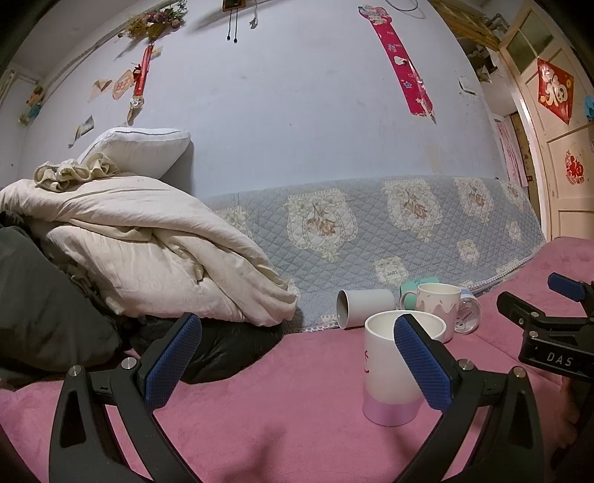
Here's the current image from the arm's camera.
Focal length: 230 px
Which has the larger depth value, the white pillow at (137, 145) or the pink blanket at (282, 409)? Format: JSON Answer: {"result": "white pillow"}
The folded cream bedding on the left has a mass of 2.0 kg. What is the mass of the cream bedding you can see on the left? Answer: 2.0 kg
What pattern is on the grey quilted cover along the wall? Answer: Pale floral patches
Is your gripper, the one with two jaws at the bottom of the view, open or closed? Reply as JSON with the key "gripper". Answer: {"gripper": "open"}
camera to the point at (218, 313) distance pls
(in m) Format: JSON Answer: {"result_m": 0.312}
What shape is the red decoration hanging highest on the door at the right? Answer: It is diamond-shaped.
